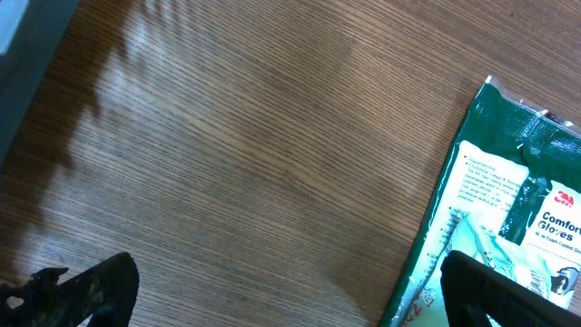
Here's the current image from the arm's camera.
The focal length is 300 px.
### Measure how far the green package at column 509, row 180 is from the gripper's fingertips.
18.8 centimetres.

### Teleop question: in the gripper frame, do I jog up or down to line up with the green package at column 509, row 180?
Down.

